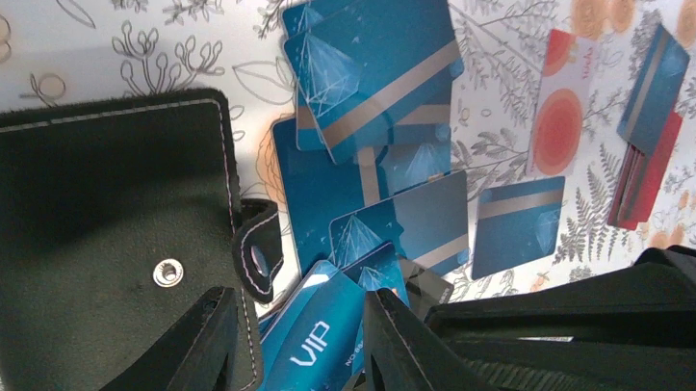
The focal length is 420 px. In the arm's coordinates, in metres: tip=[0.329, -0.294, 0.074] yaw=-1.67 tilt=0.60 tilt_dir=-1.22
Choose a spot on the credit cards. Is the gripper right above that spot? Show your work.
Credit cards: pixel (374, 73)
Where the gripper would land: (244, 259)
Gap right in the image ≈ 0.074 m
Gap up in the image ≈ 0.054 m
Image right, in the arm's axes = (cos(yaw), sin(yaw)) = (cos(-1.67), sin(-1.67)) = (-0.099, -0.995)
Image up, in the arm's axes = (-sin(yaw), cos(yaw)) = (0.995, -0.099)
Move = gap right · image right + gap up · image up = 0.074 · (-0.099, -0.995) + 0.054 · (0.995, -0.099) = (0.046, -0.079) m
Goal = tip + move = (0.329, -0.294) + (0.046, -0.079) = (0.375, -0.373) m
Length of the move = √(0.046² + (-0.079)²) = 0.091 m
Lined up (within 0.02 m)? 0.091 ≥ 0.02, so no
